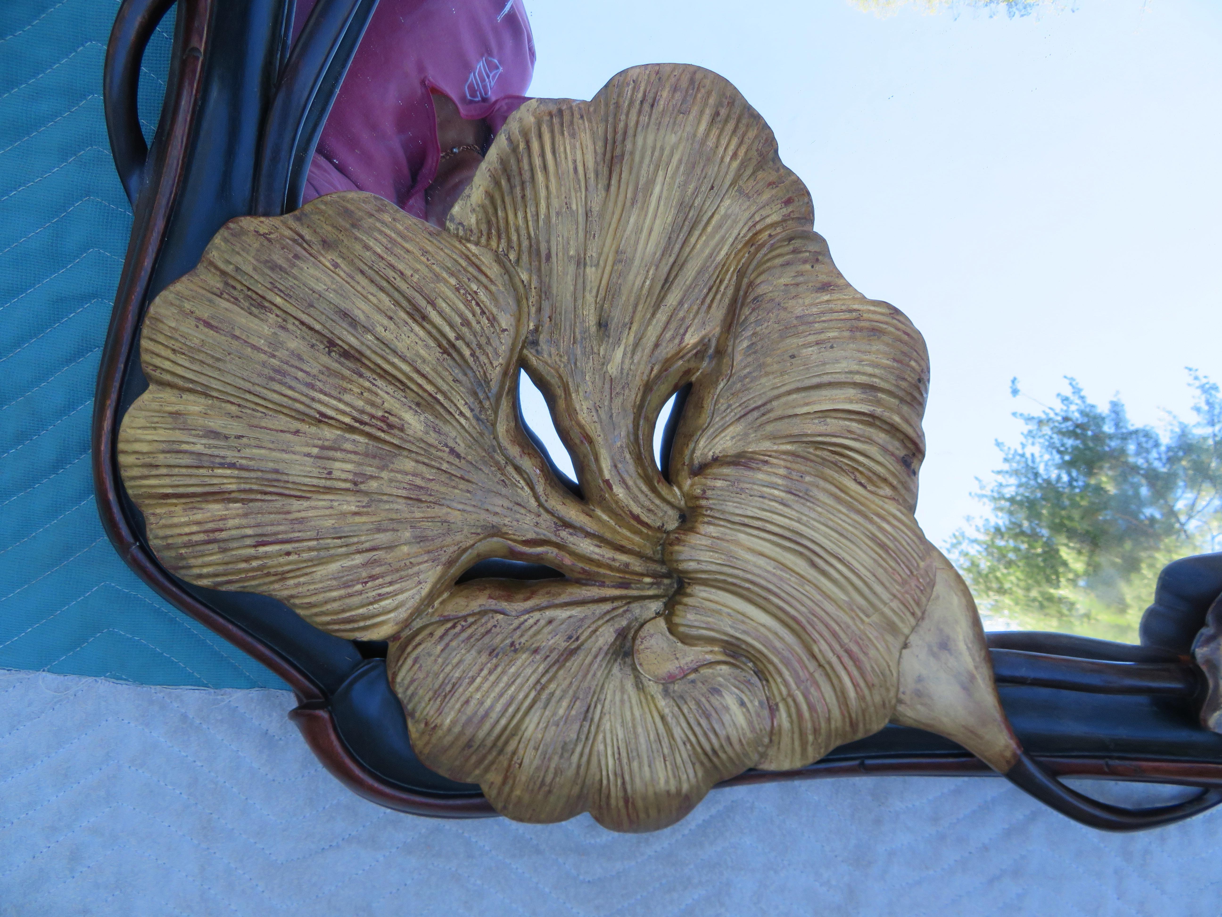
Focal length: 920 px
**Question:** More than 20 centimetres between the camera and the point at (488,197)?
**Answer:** yes

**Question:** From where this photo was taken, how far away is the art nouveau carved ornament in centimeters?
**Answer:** 40.4

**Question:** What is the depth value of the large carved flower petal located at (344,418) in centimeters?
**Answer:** 37.3

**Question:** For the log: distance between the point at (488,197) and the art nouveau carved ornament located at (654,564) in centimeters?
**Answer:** 17.6

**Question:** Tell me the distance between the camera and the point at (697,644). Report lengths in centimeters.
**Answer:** 38.9

